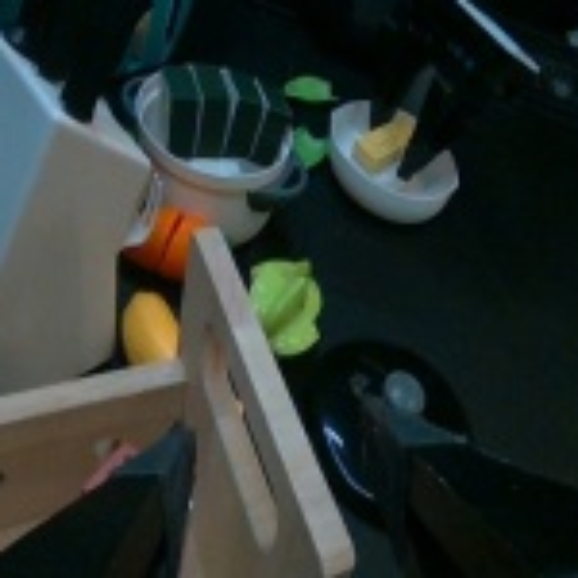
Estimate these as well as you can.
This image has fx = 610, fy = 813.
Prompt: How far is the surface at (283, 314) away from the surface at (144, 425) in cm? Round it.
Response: 12

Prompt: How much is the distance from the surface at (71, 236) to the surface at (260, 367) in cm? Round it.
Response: 13

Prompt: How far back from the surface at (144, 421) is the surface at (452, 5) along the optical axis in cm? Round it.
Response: 17

